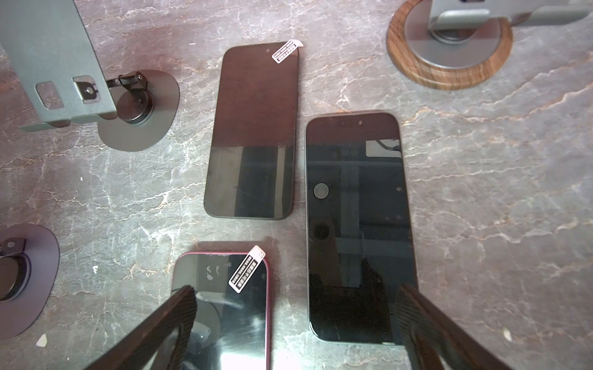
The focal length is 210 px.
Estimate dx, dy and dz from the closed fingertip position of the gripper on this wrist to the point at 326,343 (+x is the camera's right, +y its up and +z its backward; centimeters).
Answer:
(2.3, -5.0, -4.2)

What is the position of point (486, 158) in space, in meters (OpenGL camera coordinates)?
(0.139, 0.014, -0.150)

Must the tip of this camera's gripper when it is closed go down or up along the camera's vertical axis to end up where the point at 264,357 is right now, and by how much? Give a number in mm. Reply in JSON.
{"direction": "down", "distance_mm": 54}

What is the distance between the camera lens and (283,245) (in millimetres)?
155

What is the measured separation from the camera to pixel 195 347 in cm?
13.7

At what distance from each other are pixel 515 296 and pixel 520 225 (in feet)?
0.137

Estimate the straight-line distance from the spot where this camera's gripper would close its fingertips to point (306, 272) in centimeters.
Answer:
5.6

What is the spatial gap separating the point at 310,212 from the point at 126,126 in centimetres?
19.1

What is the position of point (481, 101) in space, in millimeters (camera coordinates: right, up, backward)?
(146, 56, -161)

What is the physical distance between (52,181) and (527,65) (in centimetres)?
42.0

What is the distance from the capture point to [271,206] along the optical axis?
156 mm

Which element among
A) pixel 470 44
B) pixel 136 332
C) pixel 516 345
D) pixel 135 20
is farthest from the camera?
pixel 135 20

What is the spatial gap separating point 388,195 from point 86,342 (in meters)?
0.245

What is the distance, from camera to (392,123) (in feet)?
0.510

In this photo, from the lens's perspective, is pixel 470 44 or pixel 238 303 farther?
pixel 470 44

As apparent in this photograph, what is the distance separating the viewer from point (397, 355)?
130 millimetres

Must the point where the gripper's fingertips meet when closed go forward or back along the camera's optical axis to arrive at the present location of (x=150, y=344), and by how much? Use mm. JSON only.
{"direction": "back", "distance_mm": 27}

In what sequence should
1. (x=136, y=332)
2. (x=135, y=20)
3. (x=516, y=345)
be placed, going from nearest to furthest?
(x=136, y=332) → (x=516, y=345) → (x=135, y=20)

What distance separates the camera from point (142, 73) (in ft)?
0.699

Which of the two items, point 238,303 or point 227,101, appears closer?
point 238,303

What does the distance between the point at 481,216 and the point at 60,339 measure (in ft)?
1.048

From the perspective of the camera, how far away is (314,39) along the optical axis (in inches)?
7.74

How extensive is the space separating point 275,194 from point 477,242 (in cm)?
14.0

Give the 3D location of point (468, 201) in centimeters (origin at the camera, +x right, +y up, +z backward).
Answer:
(12.2, -1.4, -14.5)

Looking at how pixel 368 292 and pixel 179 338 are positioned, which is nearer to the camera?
pixel 179 338

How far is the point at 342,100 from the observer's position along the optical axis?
0.178 m

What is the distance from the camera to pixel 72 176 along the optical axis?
0.636 feet
